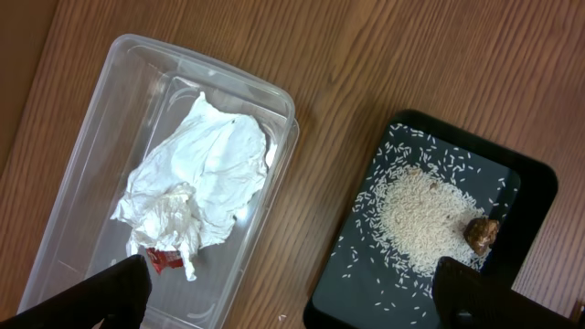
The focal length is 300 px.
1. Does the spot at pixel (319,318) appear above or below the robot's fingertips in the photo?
below
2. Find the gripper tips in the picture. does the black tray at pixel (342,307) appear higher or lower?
lower
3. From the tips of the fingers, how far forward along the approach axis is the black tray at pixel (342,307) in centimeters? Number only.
18.6
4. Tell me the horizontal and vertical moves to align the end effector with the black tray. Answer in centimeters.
right 6.3; down 24.1
